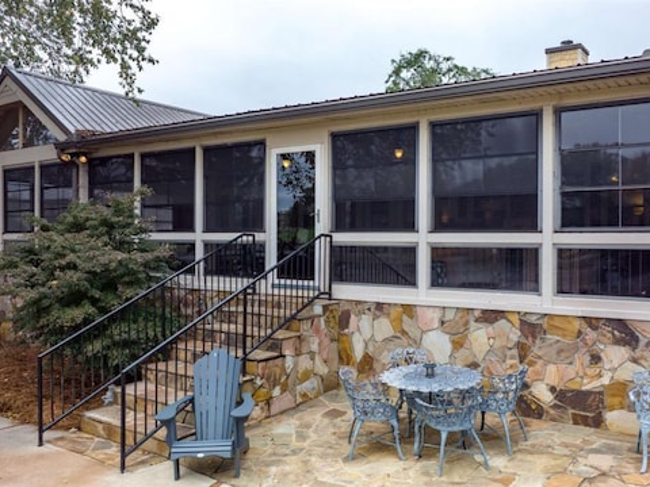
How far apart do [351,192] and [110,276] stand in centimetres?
336

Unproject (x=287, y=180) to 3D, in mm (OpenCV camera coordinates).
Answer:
(-513, -880, 7085)

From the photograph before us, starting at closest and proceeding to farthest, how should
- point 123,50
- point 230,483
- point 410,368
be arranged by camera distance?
point 230,483, point 410,368, point 123,50

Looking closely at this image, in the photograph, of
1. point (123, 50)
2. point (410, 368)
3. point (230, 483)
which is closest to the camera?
point (230, 483)

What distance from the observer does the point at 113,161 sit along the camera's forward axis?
883 cm

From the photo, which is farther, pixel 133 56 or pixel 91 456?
pixel 133 56

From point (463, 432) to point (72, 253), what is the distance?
5263mm

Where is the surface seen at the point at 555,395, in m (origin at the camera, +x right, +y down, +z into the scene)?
(2.39, 1.57, 5.10)

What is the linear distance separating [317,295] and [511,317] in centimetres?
239

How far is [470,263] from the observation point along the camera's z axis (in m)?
5.69

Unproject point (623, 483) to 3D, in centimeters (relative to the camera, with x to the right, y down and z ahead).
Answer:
(230, 185, 377)

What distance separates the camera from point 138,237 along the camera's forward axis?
7.45m

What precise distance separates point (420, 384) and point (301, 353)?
72.0 inches

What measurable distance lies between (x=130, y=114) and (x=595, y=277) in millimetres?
9119

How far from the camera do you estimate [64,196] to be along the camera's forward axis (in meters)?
9.38

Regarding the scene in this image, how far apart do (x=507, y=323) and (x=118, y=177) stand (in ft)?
22.1

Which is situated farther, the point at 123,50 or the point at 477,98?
the point at 123,50

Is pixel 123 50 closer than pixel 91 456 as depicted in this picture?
No

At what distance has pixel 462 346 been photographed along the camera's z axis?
221 inches

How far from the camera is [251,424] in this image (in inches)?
210

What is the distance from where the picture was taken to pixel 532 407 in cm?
524

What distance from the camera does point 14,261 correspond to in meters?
7.10

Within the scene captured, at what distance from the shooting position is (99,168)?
9.01 m
